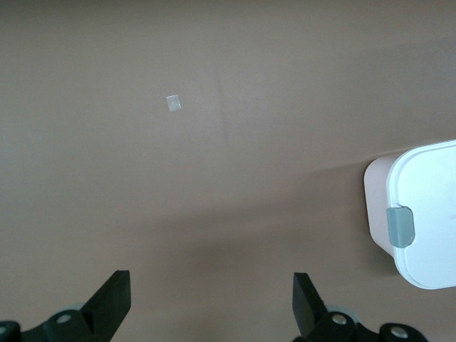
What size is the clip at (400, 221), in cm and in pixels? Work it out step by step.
Actual size: about 6.9 cm
Endpoints: (399, 205), (403, 248)
Size in pixels = sqrt((403 - 399)^2 + (248 - 205)^2) = 43 px
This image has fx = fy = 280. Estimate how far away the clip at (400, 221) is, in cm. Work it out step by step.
Distance = focal length * actual size / size in pixels = 280 * 6.9 / 43 = 44.9 cm
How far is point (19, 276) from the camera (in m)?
0.577
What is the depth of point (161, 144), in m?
0.558
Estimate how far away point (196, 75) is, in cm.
54.7
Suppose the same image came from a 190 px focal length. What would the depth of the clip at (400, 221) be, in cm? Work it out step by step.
Distance = focal length * actual size / size in pixels = 190 * 6.9 / 43 = 30.5 cm
